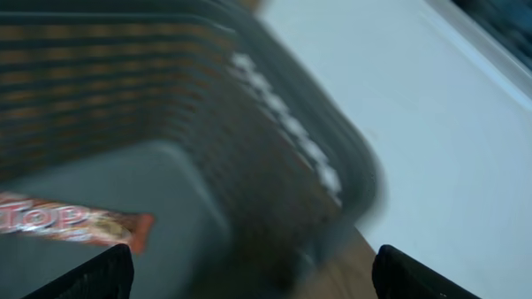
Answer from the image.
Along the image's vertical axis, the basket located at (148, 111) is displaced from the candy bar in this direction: up.
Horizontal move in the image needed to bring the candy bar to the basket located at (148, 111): right.
